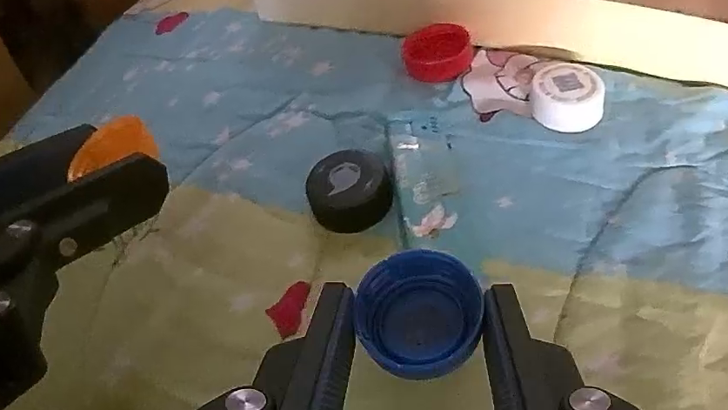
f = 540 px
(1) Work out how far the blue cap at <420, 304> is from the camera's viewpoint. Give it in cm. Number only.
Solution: 12.5
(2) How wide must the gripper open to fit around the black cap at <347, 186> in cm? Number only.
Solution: 2.9
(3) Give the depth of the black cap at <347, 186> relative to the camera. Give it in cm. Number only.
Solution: 18.1
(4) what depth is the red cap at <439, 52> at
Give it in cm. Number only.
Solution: 23.5
